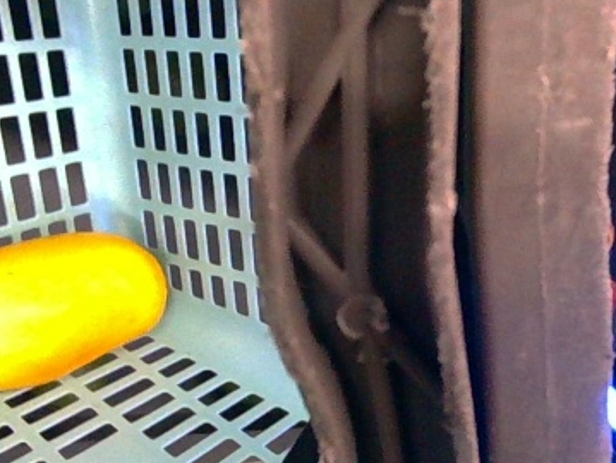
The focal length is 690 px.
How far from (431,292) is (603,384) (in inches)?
0.79

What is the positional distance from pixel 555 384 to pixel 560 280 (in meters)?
0.01

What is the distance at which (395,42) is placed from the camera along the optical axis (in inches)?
2.74

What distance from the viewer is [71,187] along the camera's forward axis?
1.126ft

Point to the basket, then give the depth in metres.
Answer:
(95, 74), 0.334 metres

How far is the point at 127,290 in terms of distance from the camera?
0.32 metres

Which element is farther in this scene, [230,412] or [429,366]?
[230,412]

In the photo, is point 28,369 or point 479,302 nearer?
point 479,302

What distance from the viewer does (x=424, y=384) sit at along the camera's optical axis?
0.230 ft

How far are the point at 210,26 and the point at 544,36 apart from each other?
0.761ft

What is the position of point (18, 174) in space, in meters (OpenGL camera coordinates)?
(-0.130, 0.026, -0.323)

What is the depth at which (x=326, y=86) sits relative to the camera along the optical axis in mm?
71

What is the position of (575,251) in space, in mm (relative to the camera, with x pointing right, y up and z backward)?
(28, -2, -68)

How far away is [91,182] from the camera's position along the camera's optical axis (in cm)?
35.0

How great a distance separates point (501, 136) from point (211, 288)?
0.28 metres

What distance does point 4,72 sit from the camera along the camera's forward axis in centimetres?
31.2

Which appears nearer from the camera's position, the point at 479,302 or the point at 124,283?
the point at 479,302

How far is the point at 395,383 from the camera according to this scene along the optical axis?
0.07 meters
